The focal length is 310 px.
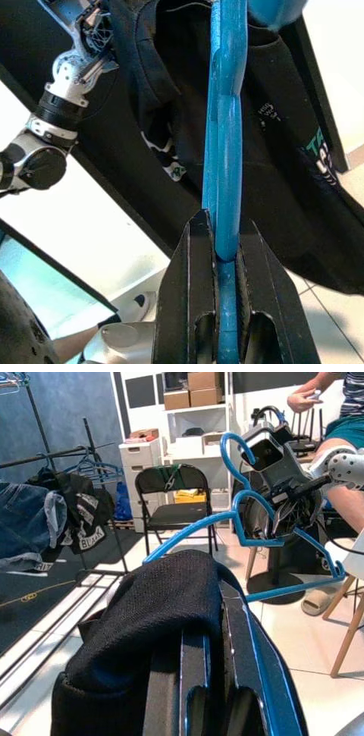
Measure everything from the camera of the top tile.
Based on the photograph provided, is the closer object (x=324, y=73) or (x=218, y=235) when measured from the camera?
(x=218, y=235)

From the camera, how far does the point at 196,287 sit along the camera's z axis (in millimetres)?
71

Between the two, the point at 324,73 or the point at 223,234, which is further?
the point at 324,73

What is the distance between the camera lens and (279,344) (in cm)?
6.0

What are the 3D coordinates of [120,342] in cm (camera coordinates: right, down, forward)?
(-7.7, 20.1, 38.7)

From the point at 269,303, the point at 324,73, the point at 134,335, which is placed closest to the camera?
the point at 269,303

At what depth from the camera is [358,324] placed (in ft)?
2.760

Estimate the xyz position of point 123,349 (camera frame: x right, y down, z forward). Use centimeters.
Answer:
(-7.1, 20.4, 37.6)

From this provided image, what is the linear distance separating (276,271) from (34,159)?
1.229 feet

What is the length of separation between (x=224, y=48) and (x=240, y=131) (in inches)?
0.89

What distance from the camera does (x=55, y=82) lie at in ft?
1.272

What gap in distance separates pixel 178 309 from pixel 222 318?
0.014 metres

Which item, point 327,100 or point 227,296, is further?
point 327,100

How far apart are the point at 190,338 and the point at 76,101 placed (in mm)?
385

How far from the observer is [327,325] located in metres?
0.872

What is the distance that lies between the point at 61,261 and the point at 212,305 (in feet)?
4.423

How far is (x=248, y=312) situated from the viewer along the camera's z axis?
0.067 meters

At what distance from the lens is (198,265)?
0.076 m

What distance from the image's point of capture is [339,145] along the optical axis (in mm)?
1140

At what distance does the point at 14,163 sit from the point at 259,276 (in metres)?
0.374

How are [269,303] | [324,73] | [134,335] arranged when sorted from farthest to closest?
1. [324,73]
2. [134,335]
3. [269,303]

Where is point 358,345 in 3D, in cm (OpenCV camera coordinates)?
(48.3, 44.6, 81.9)

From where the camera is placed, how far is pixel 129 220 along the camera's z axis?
1230mm
